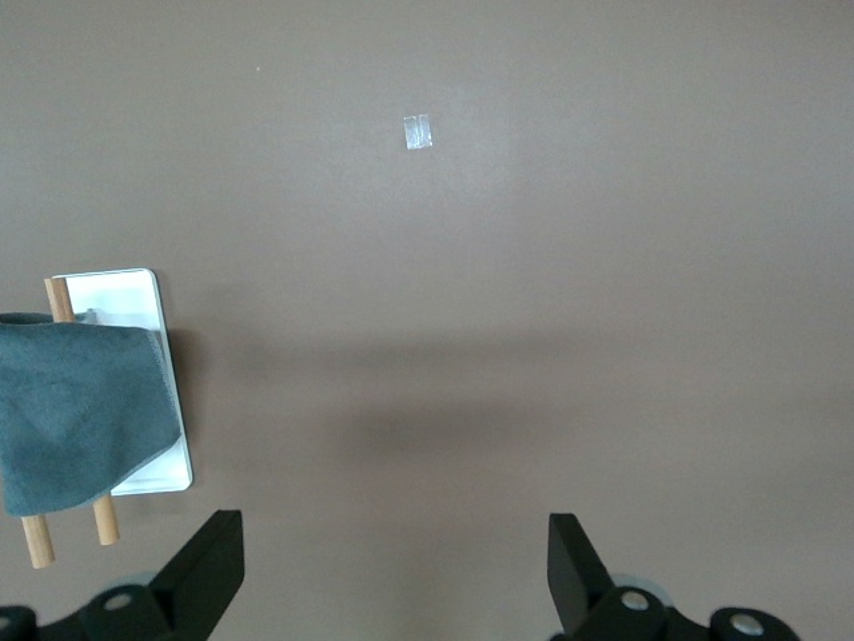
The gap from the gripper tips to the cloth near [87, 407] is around 39.2 centimeters.
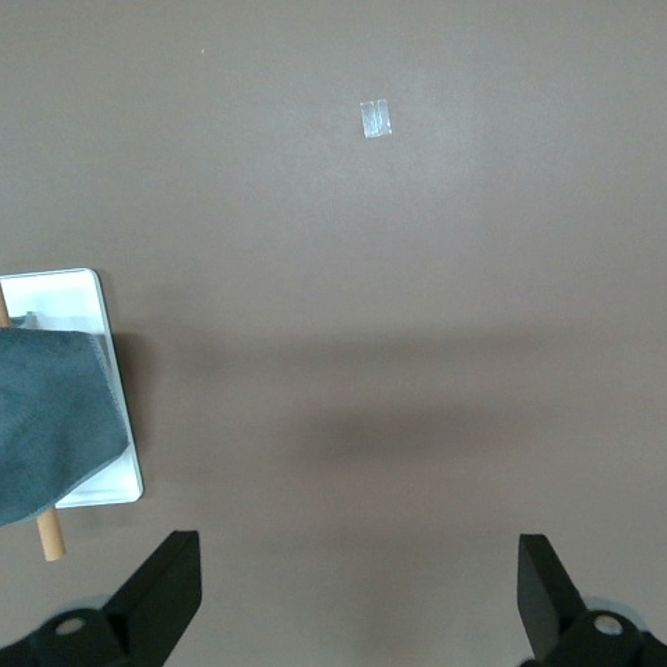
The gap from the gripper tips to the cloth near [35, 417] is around 38.9 centimeters.
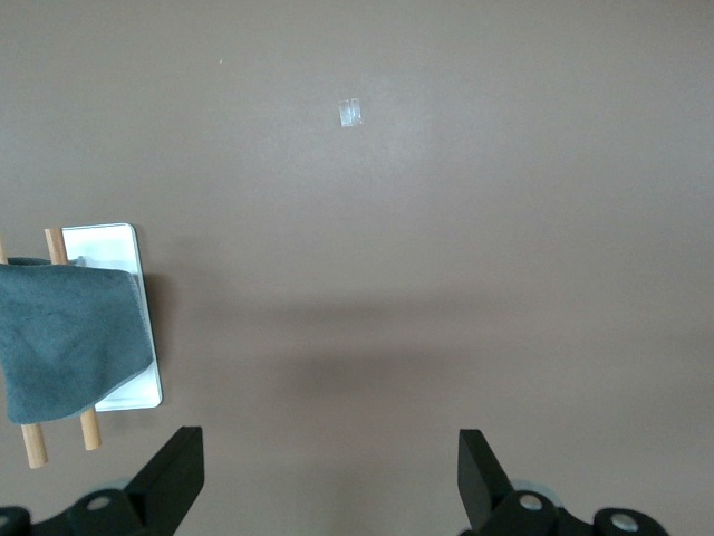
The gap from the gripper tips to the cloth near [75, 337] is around 40.1 centimeters.
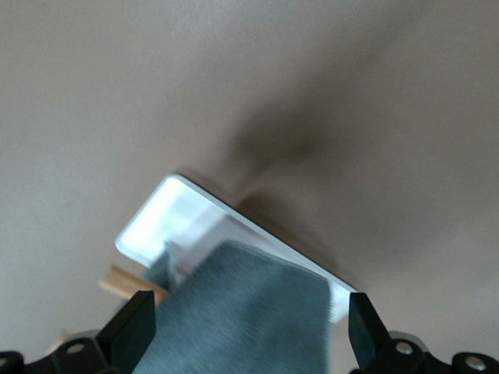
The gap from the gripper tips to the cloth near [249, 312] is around 6.9 centimeters.
